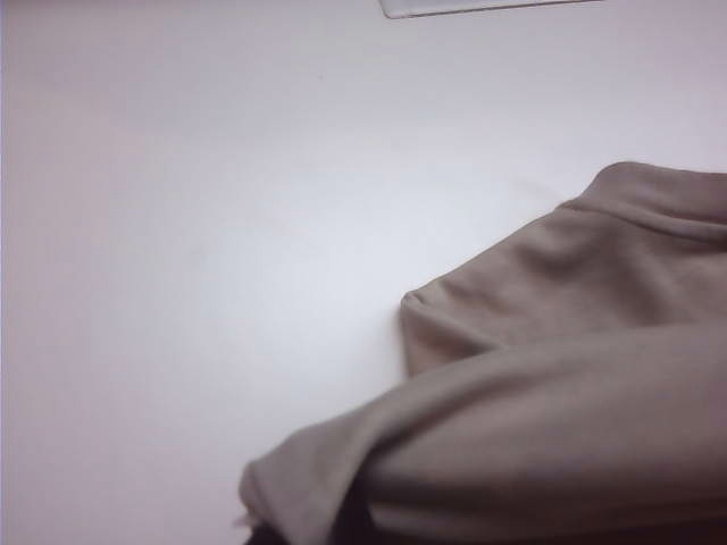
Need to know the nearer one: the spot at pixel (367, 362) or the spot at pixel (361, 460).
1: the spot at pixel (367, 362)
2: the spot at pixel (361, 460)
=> 2
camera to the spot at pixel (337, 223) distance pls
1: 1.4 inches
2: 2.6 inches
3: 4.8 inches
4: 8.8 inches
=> 4
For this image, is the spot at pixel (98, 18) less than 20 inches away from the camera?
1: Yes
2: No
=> 1
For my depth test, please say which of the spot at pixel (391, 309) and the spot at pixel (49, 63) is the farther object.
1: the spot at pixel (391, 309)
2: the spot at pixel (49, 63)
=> 2
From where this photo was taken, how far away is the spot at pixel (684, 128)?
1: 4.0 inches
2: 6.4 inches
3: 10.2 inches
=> 3
